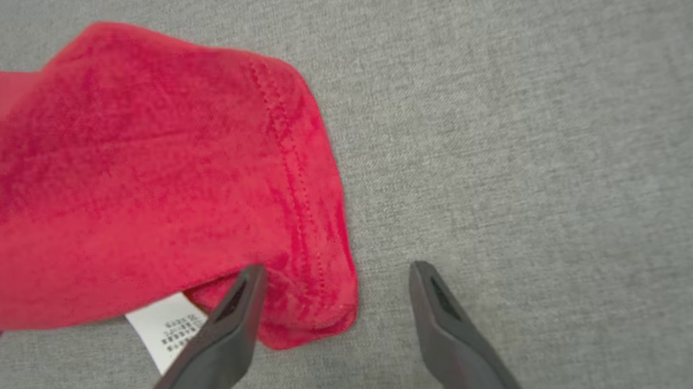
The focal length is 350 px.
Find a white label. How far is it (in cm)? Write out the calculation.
Location: (164, 329)
Endpoints: (144, 344), (201, 310)
Apparent span = sqrt((201 - 144)^2 + (344 - 310)^2) = 66 px
True span: about 2.2 cm
Depth = focal length * true span / apparent span = 350 * 2.2 / 66 = 11.7 cm
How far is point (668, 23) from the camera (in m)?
0.096
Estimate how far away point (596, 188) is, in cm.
9.7
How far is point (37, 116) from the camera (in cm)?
10.7
